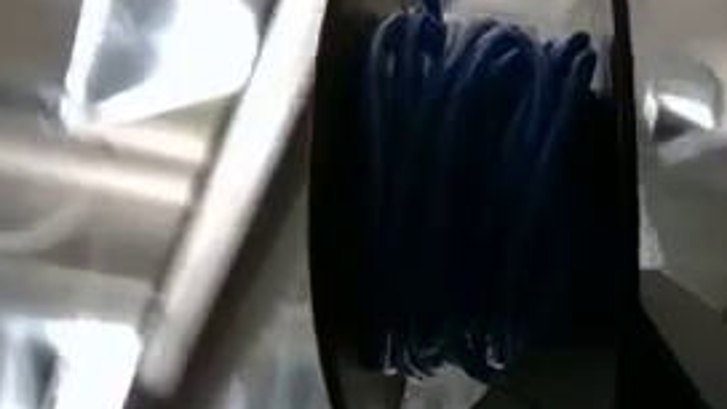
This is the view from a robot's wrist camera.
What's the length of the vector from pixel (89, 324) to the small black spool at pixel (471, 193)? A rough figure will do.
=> approx. 2.49 m
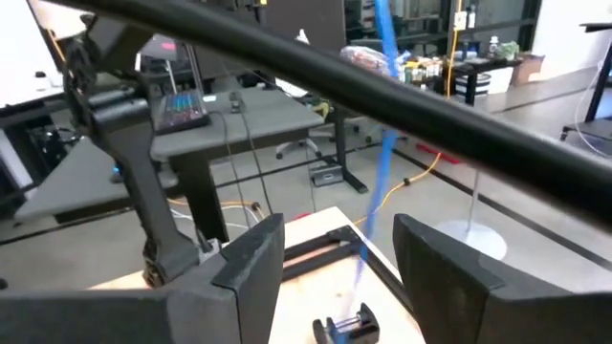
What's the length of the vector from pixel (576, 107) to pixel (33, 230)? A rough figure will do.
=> approx. 5.20 m
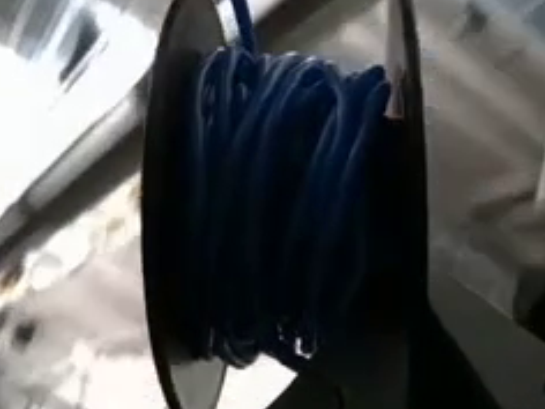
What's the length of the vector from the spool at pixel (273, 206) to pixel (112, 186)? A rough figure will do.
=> approx. 2.35 m
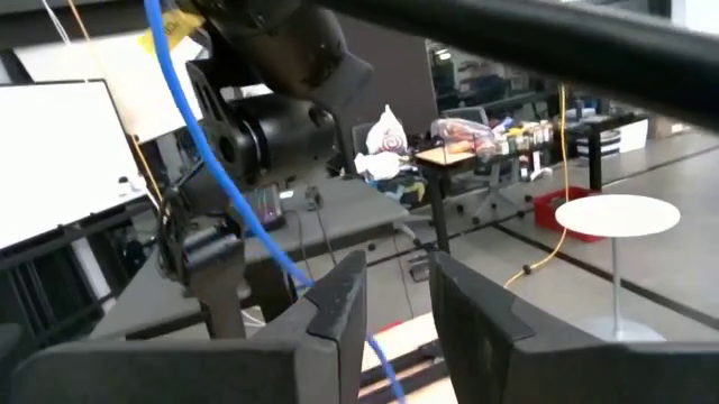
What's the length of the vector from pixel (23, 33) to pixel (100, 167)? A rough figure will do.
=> approx. 1.03 m
